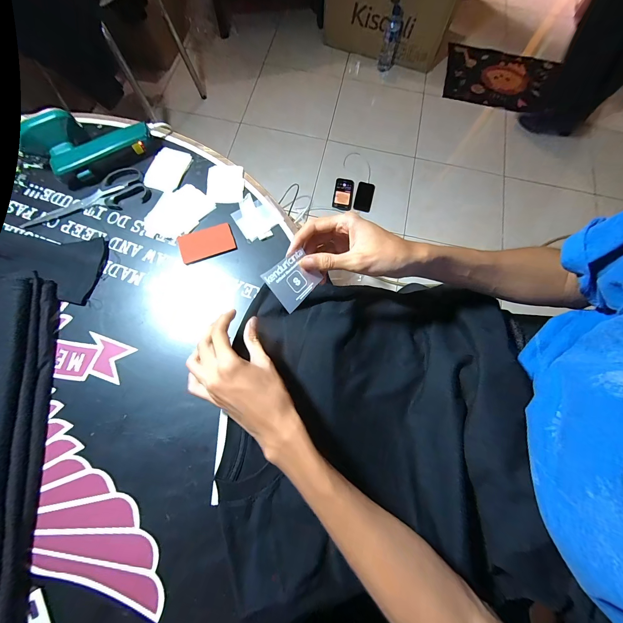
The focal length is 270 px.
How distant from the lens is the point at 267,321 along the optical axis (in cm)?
39.6

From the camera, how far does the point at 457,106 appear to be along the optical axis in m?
1.271

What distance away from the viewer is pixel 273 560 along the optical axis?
0.327 metres

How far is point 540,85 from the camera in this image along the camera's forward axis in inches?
51.41

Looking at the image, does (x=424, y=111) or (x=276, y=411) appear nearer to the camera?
(x=276, y=411)

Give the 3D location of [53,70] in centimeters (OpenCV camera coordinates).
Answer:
(-84.3, -78.8, 89.0)

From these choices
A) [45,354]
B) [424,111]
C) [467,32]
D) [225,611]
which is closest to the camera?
[225,611]

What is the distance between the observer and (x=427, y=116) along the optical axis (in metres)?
1.278

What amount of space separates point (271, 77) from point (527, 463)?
1755 millimetres

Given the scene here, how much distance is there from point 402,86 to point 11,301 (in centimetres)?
163.7

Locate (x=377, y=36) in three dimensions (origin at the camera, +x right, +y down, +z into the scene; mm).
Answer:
(296, -1238, 1227)

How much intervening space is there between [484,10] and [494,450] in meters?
2.176

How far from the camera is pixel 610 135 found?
1.273 metres

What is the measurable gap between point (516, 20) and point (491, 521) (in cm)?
239.0

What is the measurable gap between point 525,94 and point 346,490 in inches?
73.60

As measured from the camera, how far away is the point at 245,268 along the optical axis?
44.2cm

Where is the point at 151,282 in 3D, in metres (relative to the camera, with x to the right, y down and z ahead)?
(-0.252, -0.045, 0.428)

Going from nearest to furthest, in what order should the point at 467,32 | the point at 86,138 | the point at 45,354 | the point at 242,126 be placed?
1. the point at 45,354
2. the point at 86,138
3. the point at 242,126
4. the point at 467,32

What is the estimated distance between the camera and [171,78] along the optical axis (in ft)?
3.919

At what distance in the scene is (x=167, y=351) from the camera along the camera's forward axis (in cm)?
40.0

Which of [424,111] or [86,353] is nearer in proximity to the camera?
[86,353]

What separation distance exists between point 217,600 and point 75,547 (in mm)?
187

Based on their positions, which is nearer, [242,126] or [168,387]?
[168,387]
